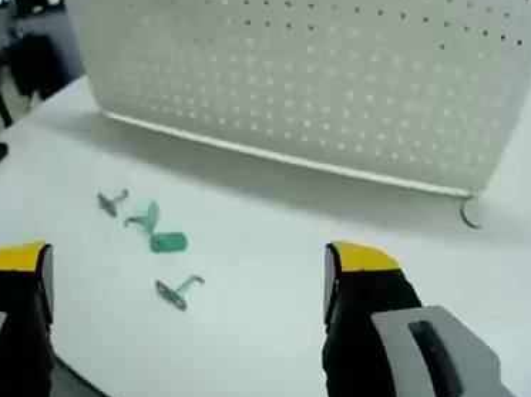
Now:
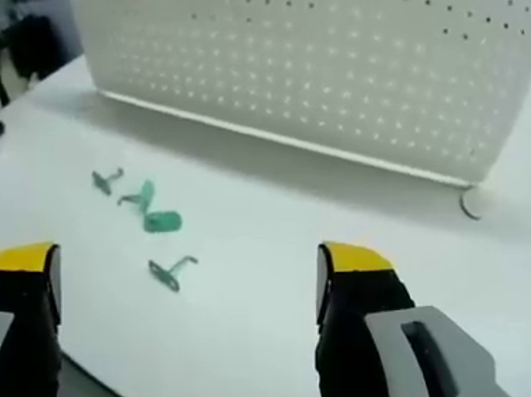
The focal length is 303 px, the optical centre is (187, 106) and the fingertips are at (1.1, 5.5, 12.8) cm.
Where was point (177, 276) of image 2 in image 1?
[184, 295]
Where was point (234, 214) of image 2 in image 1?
[238, 234]
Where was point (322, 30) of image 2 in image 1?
[322, 51]
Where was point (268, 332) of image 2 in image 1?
[273, 347]
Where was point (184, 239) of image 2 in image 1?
[190, 260]
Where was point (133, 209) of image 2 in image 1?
[139, 230]
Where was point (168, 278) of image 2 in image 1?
[175, 297]
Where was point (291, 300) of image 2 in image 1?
[294, 316]
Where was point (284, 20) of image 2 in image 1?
[284, 42]
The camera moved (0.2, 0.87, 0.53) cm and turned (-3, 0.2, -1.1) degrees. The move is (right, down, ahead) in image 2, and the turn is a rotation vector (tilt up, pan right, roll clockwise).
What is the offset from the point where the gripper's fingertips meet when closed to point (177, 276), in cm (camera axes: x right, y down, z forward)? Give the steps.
In image 1: (184, 295)
Lens distortion: too large to triangulate
Estimated depth ≈ 28.0 cm
Right of the camera ≈ -1.1 cm
Down from the camera ≈ 17.7 cm
Offset = (right, down, depth) - fingertips = (-1.1, 17.7, 28.0) - (1.1, 5.5, 12.8) = (-2.2, 12.2, 15.2) cm
Between the fingers? no
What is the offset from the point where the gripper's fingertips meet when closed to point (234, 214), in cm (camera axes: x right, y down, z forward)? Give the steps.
In image 1: (238, 234)
Lens distortion: small
Corrected for the turn = (238, 234) rotated by (3, -0.2, 1.1) degrees = (234, 217)
Disparity in y = 217 - 214 = 3 px, too small to triangulate
Estimated depth ≈ 33.7 cm
Right of the camera ≈ 5.4 cm
Down from the camera ≈ 12.7 cm
Offset = (right, down, depth) - fingertips = (5.4, 12.7, 33.7) - (1.1, 5.5, 12.8) = (4.3, 7.2, 20.9) cm
Between the fingers? no
